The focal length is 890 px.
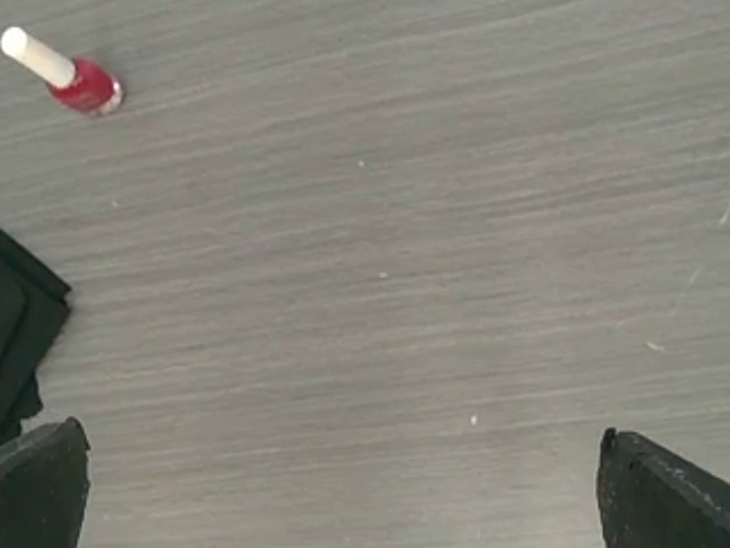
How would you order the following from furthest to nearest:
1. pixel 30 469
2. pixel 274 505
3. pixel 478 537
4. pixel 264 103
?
pixel 264 103 → pixel 274 505 → pixel 478 537 → pixel 30 469

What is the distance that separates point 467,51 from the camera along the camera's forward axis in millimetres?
491

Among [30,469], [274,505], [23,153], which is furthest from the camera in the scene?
[23,153]

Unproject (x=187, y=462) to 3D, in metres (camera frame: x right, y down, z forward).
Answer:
(-0.100, 0.106, 0.493)

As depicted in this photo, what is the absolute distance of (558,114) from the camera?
1.544 ft

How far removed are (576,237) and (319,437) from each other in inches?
6.69

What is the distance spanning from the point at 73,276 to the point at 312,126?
171mm

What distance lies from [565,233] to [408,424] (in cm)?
12.7

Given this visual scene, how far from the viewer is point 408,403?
464mm

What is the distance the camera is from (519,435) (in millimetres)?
445

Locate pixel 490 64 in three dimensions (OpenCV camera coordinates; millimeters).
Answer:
(67, -111, 486)

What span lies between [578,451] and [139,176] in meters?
0.298

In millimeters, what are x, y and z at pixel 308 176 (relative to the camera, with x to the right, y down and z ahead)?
(-32, -54, 504)

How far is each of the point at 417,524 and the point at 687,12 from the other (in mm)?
294

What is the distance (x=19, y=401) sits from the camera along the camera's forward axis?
1.732ft

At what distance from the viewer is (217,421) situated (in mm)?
492

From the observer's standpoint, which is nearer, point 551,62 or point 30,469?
point 30,469

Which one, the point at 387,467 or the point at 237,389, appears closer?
the point at 387,467

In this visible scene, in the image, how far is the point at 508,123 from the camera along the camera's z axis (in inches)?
18.78

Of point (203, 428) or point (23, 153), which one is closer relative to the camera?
point (203, 428)

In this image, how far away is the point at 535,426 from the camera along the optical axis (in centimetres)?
44.4

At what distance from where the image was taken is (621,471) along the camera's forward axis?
13.4 centimetres

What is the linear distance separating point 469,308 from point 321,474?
118 mm
